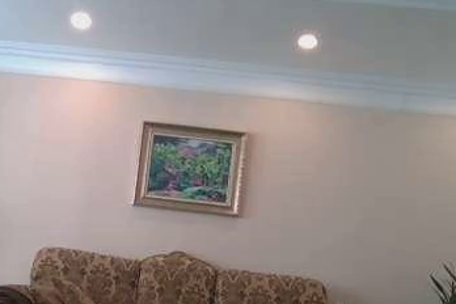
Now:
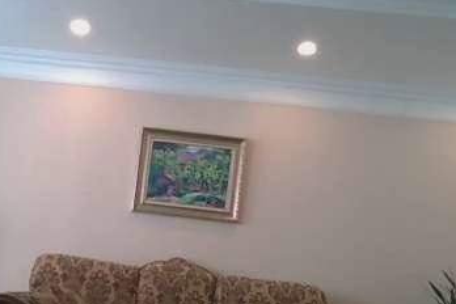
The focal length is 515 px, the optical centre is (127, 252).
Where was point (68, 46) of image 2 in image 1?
[70, 40]
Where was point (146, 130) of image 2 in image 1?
[146, 124]
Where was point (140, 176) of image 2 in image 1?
[141, 170]
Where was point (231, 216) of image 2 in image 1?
[232, 210]
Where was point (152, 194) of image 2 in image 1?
[153, 188]
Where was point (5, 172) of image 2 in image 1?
[6, 166]
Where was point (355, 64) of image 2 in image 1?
[356, 58]
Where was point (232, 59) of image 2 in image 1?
[233, 53]
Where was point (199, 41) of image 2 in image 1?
[200, 34]
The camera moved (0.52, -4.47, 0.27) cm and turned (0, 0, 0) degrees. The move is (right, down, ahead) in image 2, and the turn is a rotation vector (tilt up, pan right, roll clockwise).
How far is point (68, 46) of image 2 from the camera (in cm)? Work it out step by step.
In image 1: (70, 40)
Lens distortion: small
With the camera's turn undone = (70, 40) rotated by (0, 0, 0) degrees = (70, 40)
Parallax in y = 40 − 46 = -6 px, too small to triangulate
Depth ≈ 384.0 cm
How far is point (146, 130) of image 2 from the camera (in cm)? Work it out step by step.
In image 1: (146, 124)
Lens distortion: small
With the camera's turn undone = (146, 124) rotated by (0, 0, 0) degrees = (146, 124)
Parallax in y = 124 − 130 = -6 px, too small to triangulate
Depth ≈ 387.8 cm
